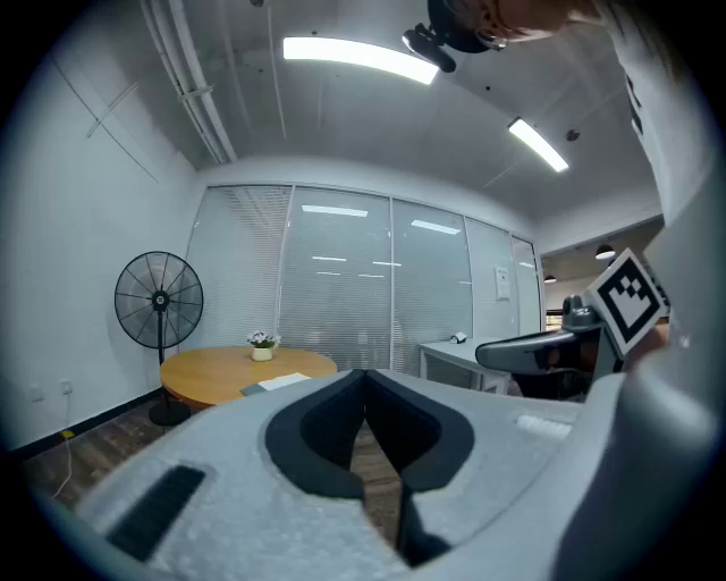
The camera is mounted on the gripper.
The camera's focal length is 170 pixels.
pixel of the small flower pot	x=261, y=352
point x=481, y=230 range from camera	216 centimetres
